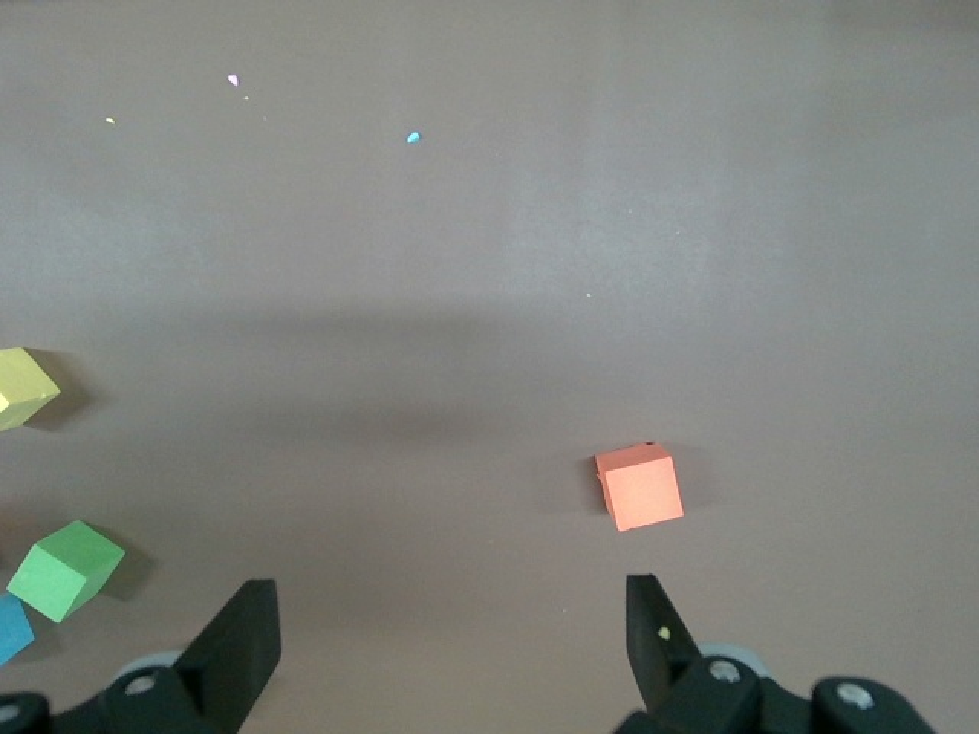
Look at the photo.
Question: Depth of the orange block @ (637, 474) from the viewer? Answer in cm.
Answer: 54

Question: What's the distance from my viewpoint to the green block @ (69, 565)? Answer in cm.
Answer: 57

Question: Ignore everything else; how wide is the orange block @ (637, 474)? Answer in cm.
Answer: 7

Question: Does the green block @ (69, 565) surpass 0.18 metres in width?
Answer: no

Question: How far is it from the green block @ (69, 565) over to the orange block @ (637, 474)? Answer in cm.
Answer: 55

